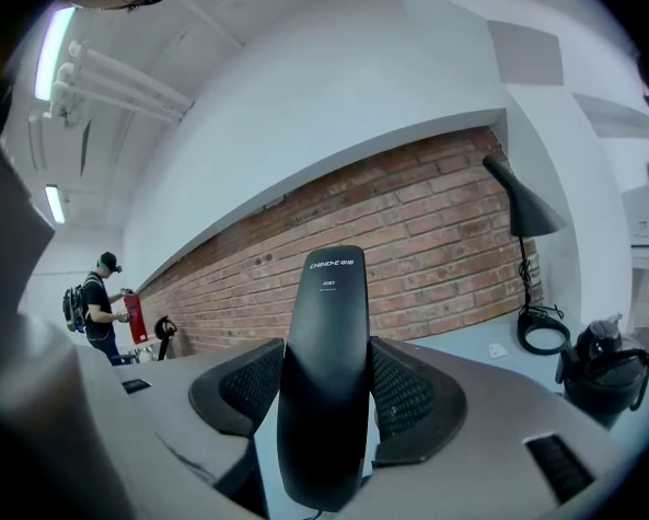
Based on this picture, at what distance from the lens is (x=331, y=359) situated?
0.10 m

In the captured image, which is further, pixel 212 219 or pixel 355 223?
pixel 212 219

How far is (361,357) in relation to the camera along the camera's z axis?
9.9 centimetres

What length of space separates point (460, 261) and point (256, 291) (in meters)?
0.87

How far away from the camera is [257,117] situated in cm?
58.2

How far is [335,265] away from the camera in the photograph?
124mm

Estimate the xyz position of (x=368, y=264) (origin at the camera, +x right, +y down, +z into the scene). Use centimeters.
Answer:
(15.7, 1.6, 58.1)

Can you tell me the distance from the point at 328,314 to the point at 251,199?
2.119 ft

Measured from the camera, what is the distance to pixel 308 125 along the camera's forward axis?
49.3 centimetres

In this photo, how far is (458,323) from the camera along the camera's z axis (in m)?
0.46

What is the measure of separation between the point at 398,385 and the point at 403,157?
2.195ft

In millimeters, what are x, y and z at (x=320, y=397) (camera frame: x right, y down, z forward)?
(-3, 89, 90)

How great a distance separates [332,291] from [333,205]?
1.832ft

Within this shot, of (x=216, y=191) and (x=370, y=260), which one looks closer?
(x=370, y=260)

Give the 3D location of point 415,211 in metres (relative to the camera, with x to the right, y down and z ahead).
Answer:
(0.310, -0.164, 0.510)

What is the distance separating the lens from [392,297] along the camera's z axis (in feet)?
1.81

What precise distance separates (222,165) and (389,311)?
38.47 inches

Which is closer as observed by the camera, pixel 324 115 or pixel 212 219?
pixel 324 115

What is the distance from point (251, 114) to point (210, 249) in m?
0.80

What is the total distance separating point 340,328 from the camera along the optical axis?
0.341 ft

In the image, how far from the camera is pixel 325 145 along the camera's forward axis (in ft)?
1.55
